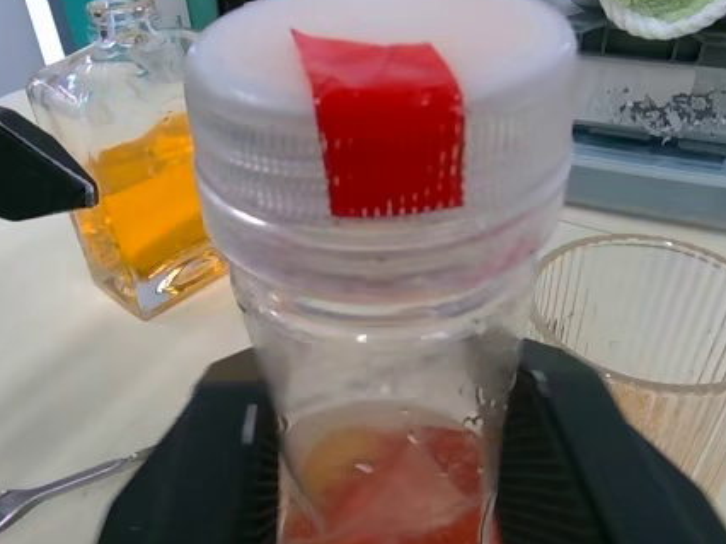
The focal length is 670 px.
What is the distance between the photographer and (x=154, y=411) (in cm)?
28.4

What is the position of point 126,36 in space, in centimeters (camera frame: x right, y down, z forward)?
(-10.7, -10.7, 30.1)

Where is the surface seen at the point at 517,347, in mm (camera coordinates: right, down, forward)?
(18, 9, 79)

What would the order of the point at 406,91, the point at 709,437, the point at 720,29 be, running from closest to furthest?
the point at 406,91, the point at 709,437, the point at 720,29

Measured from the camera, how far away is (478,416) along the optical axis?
0.080 m

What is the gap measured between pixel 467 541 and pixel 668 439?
0.364 feet

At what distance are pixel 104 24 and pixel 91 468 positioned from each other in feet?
0.627

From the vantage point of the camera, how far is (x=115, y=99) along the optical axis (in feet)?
0.954

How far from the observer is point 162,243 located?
32.3 centimetres

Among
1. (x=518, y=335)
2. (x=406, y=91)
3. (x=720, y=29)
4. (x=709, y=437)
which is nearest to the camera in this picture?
(x=406, y=91)

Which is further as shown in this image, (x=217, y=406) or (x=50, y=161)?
(x=50, y=161)

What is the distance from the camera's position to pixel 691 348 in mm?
217

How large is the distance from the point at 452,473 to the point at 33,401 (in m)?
0.264

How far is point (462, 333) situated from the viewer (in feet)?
0.229

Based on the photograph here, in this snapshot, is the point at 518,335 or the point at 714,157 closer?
the point at 518,335

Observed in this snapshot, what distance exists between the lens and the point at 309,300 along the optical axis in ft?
0.219

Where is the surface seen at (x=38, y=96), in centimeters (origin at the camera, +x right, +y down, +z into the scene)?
(-14.4, -7.8, 29.0)

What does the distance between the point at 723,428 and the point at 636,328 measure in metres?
0.058

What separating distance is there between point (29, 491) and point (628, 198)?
335mm

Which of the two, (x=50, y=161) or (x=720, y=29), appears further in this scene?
(x=720, y=29)

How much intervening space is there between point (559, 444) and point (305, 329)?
0.093 feet

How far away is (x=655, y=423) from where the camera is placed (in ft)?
0.575

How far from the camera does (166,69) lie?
30.7 cm
